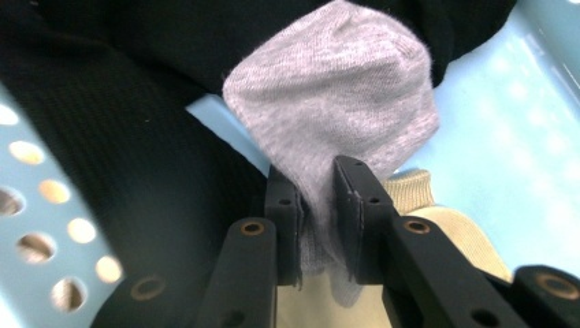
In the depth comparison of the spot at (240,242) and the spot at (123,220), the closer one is the spot at (240,242).
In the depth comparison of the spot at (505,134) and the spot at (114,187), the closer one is the spot at (114,187).
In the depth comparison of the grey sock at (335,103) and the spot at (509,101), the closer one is the grey sock at (335,103).
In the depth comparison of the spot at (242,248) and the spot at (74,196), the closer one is the spot at (242,248).
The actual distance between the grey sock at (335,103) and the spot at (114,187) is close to 8.3 centimetres.
